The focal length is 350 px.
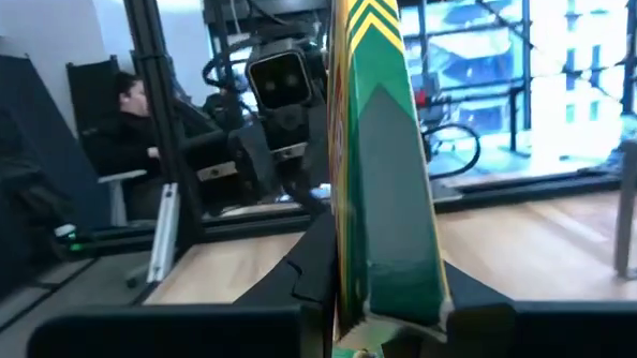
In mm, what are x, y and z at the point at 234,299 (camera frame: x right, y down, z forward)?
(-95, 136, 396)

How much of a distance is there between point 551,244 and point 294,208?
1.232 ft

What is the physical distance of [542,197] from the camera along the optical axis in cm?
55.4

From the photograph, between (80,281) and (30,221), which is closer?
(80,281)

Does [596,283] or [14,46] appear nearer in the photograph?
[596,283]

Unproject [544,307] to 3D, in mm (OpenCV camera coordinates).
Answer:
(23, 13, 35)

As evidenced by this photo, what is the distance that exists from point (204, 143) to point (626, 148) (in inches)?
14.58

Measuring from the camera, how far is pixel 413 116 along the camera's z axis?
67mm

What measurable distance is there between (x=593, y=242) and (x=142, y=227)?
660 mm

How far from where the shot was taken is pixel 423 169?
6.3cm

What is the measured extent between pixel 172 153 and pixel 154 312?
0.538 m

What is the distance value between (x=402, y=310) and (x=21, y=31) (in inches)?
128.37

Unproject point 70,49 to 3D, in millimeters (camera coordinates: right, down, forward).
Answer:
(-1713, -892, 2399)

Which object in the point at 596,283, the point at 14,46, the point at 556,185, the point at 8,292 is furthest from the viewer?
the point at 14,46

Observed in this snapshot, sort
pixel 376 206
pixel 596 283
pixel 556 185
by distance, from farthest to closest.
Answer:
pixel 556 185 > pixel 596 283 > pixel 376 206

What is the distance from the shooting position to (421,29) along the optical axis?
3.456 meters

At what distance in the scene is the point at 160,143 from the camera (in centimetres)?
52.6

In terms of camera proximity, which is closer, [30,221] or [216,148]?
[216,148]

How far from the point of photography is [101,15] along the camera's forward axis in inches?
94.30

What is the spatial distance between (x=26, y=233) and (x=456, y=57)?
12.029 ft

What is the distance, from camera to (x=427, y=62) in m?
3.497

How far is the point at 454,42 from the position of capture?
11.249 feet

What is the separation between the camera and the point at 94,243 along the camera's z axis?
60.6cm
